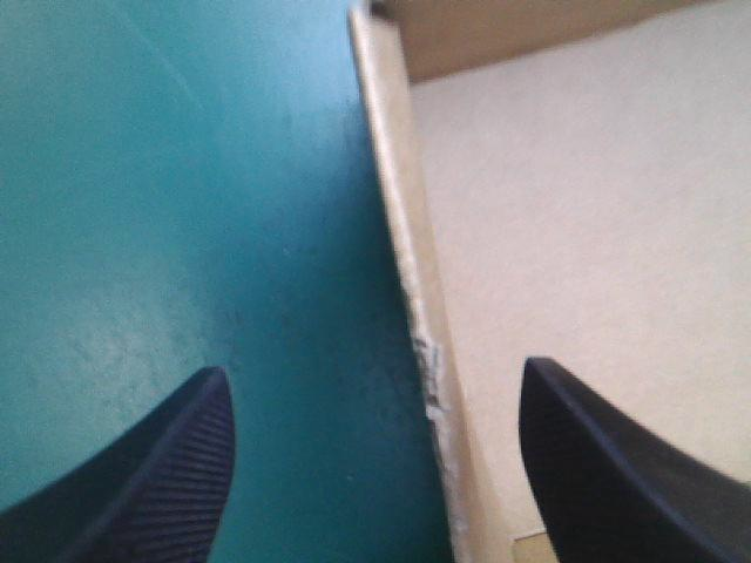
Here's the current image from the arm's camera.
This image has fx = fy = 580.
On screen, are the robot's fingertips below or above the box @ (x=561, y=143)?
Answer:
below
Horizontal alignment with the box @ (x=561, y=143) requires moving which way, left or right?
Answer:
right
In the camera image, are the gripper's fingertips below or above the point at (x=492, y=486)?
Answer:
above
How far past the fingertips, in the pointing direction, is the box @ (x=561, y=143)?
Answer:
11.5 cm
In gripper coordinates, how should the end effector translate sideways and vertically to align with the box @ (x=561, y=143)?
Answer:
right 7.0 cm, then up 3.3 cm
